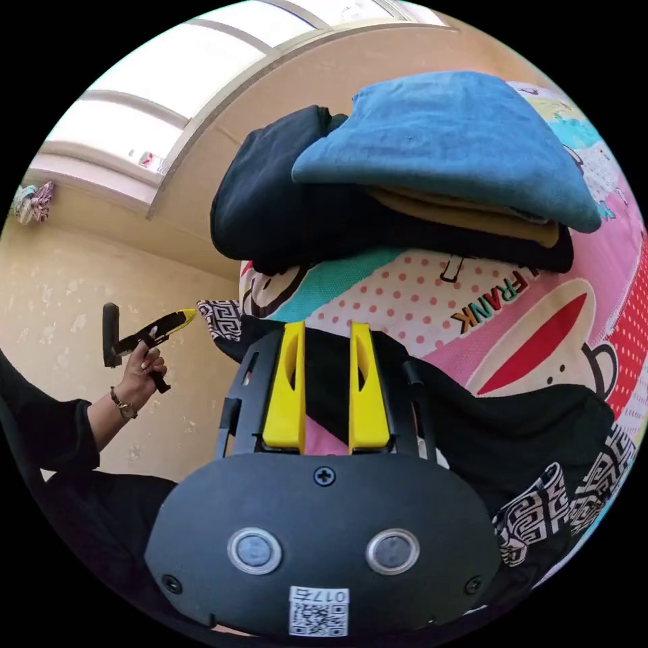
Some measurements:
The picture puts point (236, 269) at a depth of 1.49 meters.
